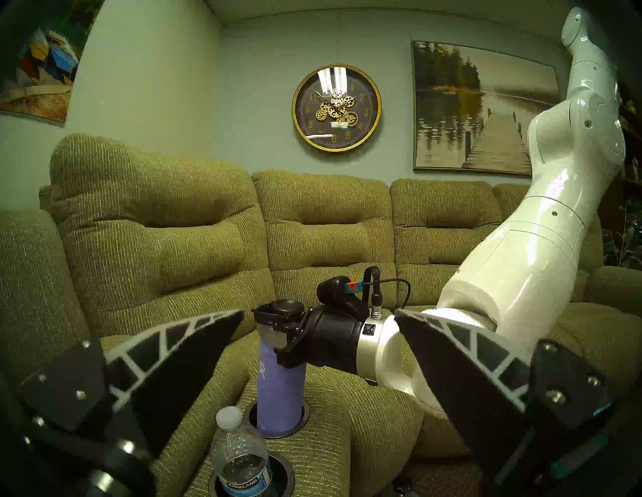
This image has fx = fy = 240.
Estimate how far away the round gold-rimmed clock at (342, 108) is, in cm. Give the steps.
Real span ≈ 59.9 cm
Edge pixels: (292, 108), (381, 108)
Apparent span = 381 − 292 = 89 px
Depth = focal length × real span / apparent span = 240 × 59.9 / 89 = 161.5 cm
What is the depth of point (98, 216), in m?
0.531
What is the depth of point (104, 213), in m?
0.542
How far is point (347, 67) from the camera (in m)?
1.496
